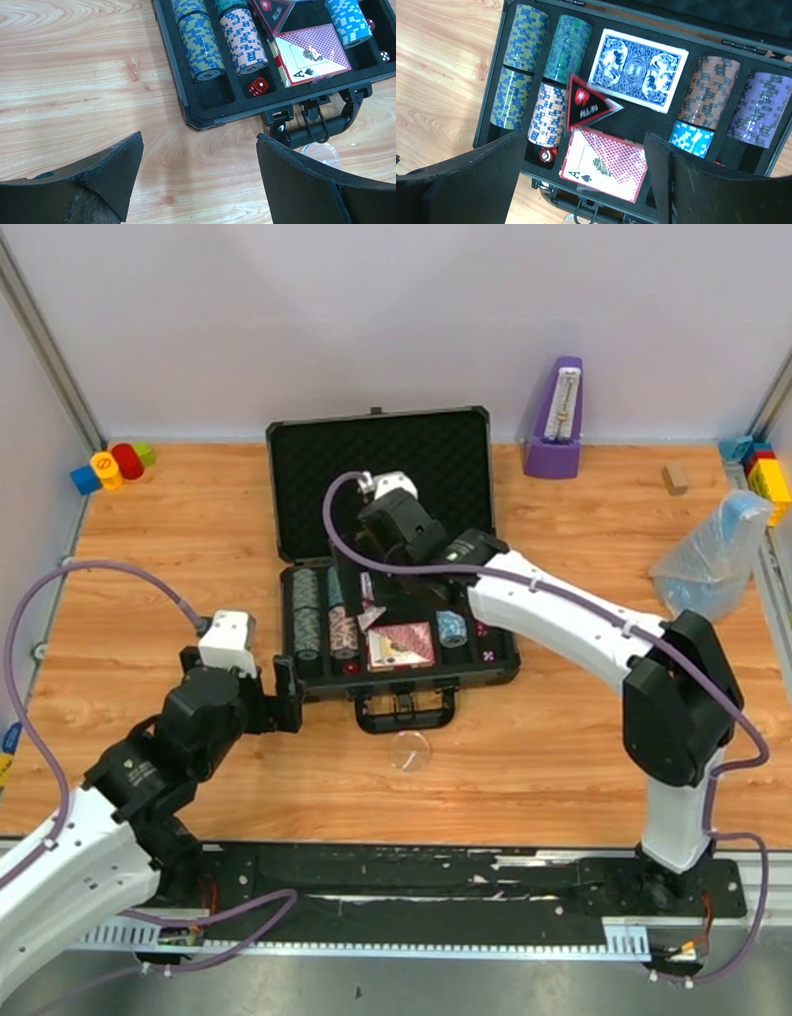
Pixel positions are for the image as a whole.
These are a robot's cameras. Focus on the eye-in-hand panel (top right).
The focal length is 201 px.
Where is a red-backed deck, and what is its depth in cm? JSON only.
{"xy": [606, 163], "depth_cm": 22.1}
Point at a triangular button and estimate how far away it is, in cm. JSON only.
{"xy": [587, 107], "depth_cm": 20.9}
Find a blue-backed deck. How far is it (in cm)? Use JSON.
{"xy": [636, 70], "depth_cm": 20.7}
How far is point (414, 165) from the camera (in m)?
0.336
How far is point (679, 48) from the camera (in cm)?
20.5
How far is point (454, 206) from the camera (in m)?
0.073
